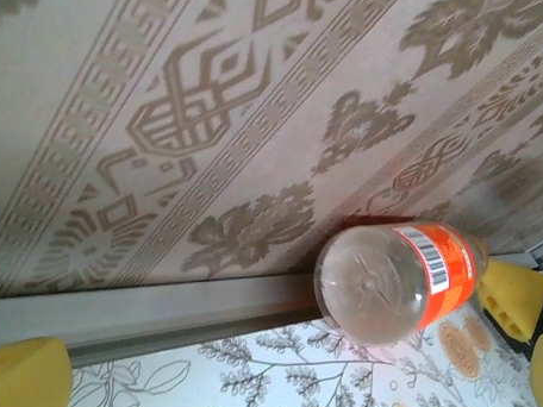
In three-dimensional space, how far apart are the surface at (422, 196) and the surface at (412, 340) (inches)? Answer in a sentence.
The 3D distance between the surface at (422, 196) and the surface at (412, 340) comes to 3.5 inches.
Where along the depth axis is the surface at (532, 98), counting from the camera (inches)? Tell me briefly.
The surface at (532, 98) sits 8.4 inches from the camera.
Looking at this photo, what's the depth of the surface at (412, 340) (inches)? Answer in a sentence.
The picture puts the surface at (412, 340) at a depth of 11.0 inches.
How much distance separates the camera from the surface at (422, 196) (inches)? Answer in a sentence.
Looking through the camera, the surface at (422, 196) is about 10.4 inches away.
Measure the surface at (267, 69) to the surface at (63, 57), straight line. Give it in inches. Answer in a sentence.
Measured in 3D, the distance from the surface at (267, 69) to the surface at (63, 57) is 2.0 inches.
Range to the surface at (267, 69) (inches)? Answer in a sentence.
From the lens, the surface at (267, 69) is about 5.0 inches away.
